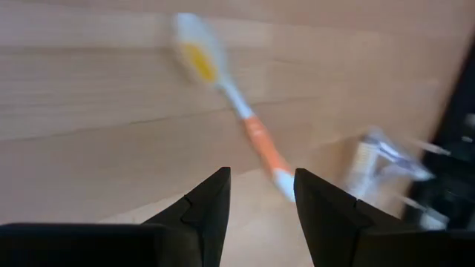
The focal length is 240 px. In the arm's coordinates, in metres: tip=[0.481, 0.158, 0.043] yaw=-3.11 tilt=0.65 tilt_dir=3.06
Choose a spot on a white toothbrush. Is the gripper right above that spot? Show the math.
White toothbrush: pixel (202, 52)
Going straight down, the gripper lands at: (211, 144)
Offset right in the image ~ -0.002 m
Offset up in the image ~ 0.052 m
Image right, in the arm's axes = (cos(yaw), sin(yaw)) = (cos(-3.11), sin(-3.11)) = (-1.000, -0.032)
Image up, in the arm's axes = (-sin(yaw), cos(yaw)) = (0.032, -1.000)
Move = offset right * image right + offset up * image up = -0.002 * (-1.000, -0.032) + 0.052 * (0.032, -1.000) = (0.004, -0.052) m
New position = tip + move = (0.481, 0.158) + (0.004, -0.052) = (0.485, 0.106) m
Distance to move = sqrt(0.004**2 + (-0.052)**2) = 0.052 m
Lined up (within 0.02 m)? 0.052 >= 0.02, so no
